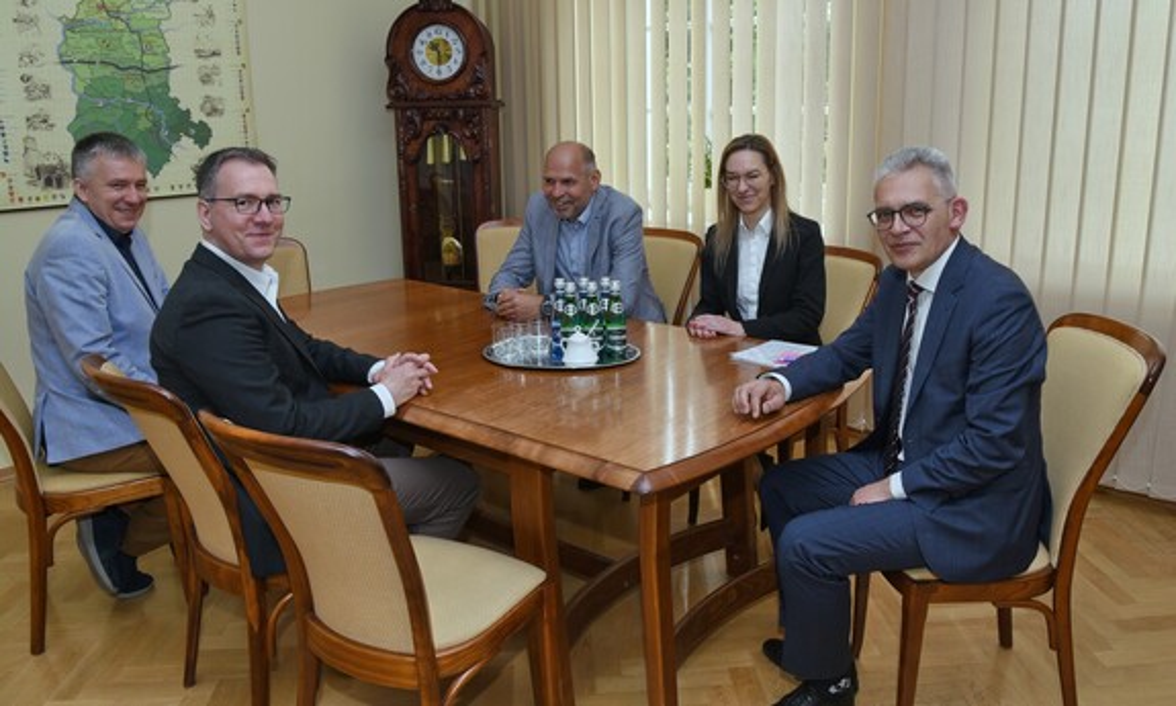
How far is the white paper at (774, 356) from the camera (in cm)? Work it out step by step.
Edge pixels: (734, 360), (817, 347)
Real span ≈ 20.7 cm
Span in pixels = √((817 − 734)² + (360 − 347)²) = 84 px
Focal length ≈ 950 px
Distance = focal length × real span / span in pixels = 950 × 20.7 / 84 = 234.1 cm
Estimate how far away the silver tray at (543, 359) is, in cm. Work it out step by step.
Edge pixels: (482, 350), (637, 360)
Real span ≈ 39.0 cm
Span in pixels = √((637 − 482)² + (360 − 350)²) = 155 px
Distance = focal length × real span / span in pixels = 950 × 39.0 / 155 = 239.0 cm
